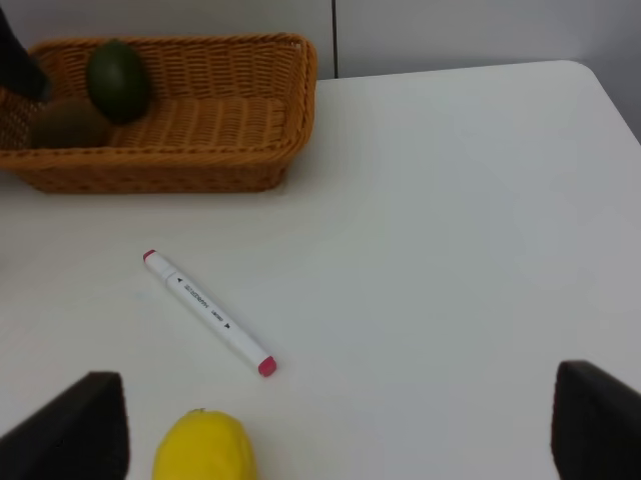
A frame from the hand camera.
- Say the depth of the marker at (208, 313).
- The camera sees the marker at (208, 313) at a depth of 44cm.
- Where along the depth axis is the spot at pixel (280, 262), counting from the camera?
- The distance from the camera to the spot at pixel (280, 262) is 49cm.
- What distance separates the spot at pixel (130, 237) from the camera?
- The camera is separated from the spot at pixel (130, 237) by 51cm.
